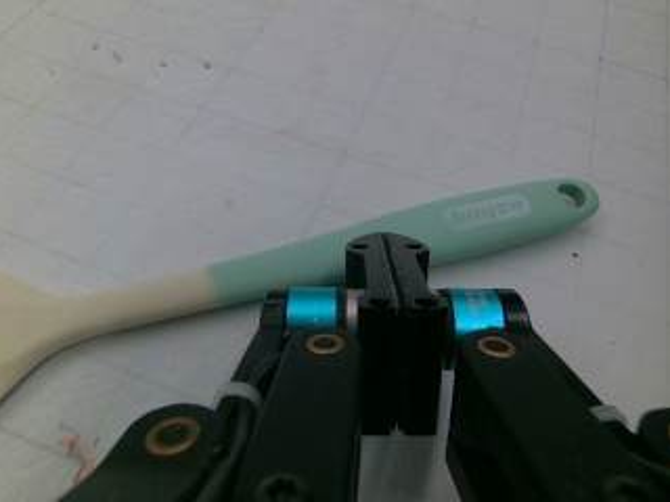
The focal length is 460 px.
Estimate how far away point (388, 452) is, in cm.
8.6
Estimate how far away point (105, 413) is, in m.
0.098
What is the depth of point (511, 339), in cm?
7.1
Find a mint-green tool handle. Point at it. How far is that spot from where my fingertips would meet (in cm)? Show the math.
Where the fingertips would meet: at (378, 281), depth: about 11.4 cm
Mint-green tool handle: at (476, 224), depth: about 11.8 cm
Ahead = object depth - fingertip depth = 11.8 - 11.4 = 0.4 cm
Right of the fingertips: about 2.6 cm
Down from the fingertips: about -1.4 cm
Straight-line distance = sqrt(ahead^2 + right^2 + down^2) = sqrt(0.4^2 + 2.6^2 + (-1.4)^2) = 3.0 cm
